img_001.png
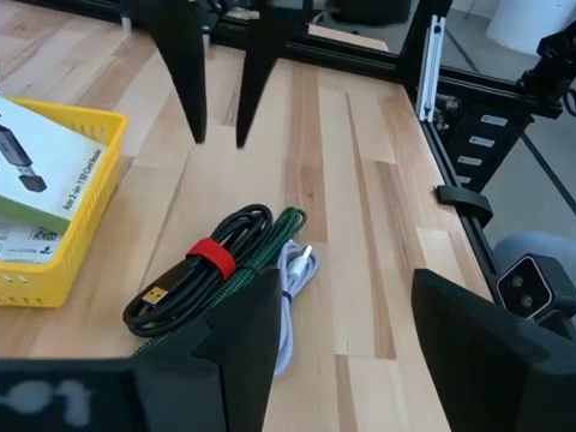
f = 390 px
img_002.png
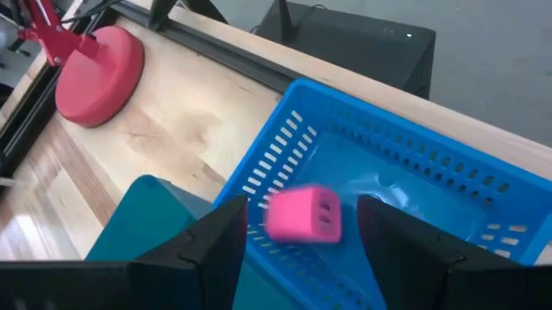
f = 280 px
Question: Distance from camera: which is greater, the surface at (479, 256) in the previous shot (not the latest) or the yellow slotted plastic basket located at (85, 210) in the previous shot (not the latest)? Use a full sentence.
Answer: The surface at (479, 256) in the previous shot (not the latest) is further away.

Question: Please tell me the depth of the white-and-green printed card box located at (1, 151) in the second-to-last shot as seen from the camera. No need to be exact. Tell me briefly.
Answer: That's 254 mm.

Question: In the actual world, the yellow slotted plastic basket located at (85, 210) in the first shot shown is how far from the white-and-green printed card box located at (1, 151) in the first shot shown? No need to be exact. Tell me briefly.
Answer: Roughly 72 mm.

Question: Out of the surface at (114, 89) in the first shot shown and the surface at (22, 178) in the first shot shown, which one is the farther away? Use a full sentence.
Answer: The surface at (114, 89) in the first shot shown is further.

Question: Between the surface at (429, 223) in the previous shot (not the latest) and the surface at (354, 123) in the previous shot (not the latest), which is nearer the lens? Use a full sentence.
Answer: The surface at (429, 223) in the previous shot (not the latest) is closer to the camera.

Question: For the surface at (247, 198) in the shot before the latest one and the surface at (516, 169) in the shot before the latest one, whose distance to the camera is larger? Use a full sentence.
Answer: The surface at (516, 169) in the shot before the latest one is the more distant one.

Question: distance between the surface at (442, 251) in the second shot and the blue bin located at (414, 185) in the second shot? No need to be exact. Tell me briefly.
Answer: About 144 mm, straight-line.

